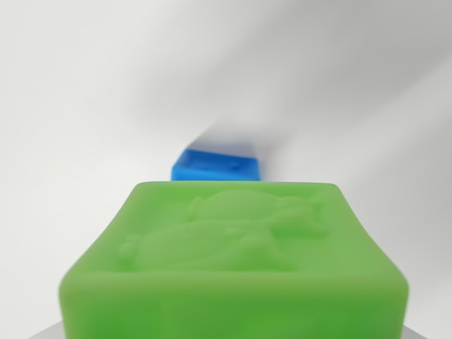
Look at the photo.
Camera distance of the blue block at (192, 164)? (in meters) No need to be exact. 0.26 m
